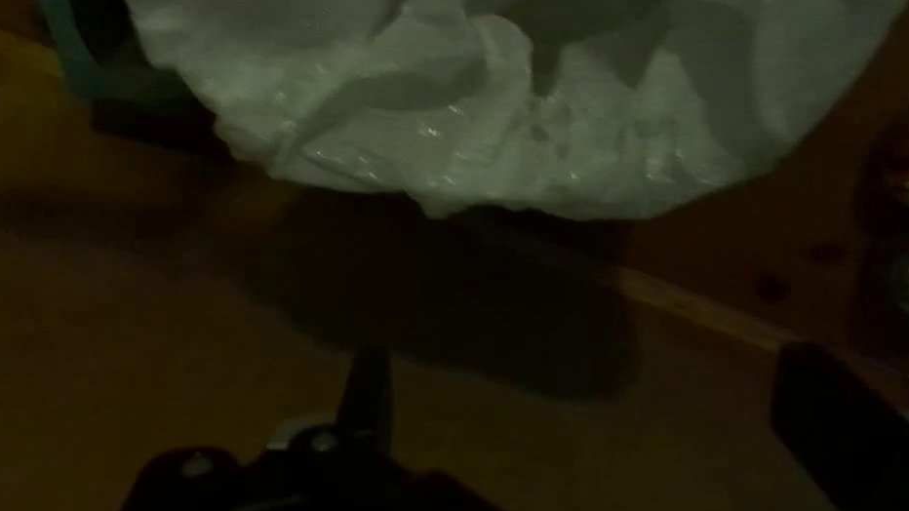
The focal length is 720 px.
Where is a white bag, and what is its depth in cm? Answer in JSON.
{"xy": [448, 105], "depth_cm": 29.3}
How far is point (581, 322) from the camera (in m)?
0.555
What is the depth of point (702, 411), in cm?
52.0
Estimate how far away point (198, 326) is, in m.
0.428
